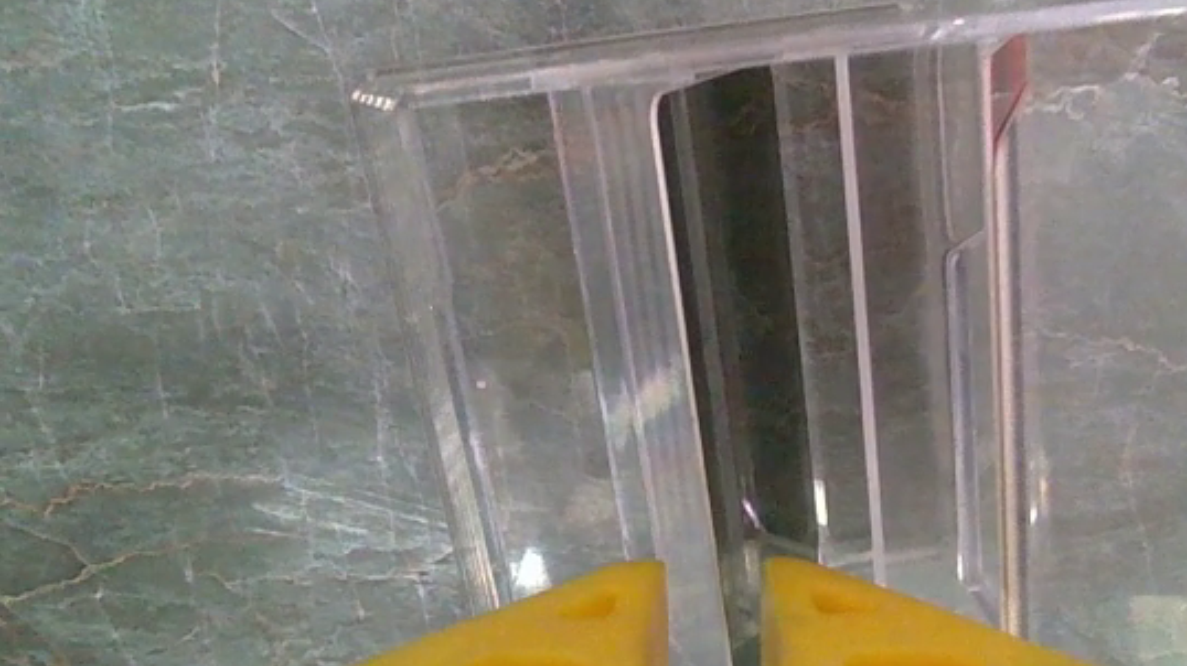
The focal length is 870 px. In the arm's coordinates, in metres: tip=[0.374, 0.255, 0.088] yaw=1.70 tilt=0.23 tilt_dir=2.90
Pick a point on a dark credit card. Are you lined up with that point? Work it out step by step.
Dark credit card: pixel (746, 259)
Where the gripper would land: (684, 377)
Offset right in the image ~ 0.012 m
Offset up in the image ~ 0.022 m
Image right, in the arm's axes = (cos(yaw), sin(yaw)) = (cos(1.70), sin(1.70)) = (-0.129, 0.992)
Image up, in the arm's axes = (-sin(yaw), cos(yaw)) = (-0.992, -0.129)
Move = offset right * image right + offset up * image up = 0.012 * (-0.129, 0.992) + 0.022 * (-0.992, -0.129) = (-0.023, 0.009) m
New position = tip + move = (0.374, 0.255) + (-0.023, 0.009) = (0.351, 0.264) m
Distance to move = sqrt((-0.023)**2 + 0.009**2) = 0.025 m
Lined up (within 0.02 m)? 0.025 >= 0.02, so no
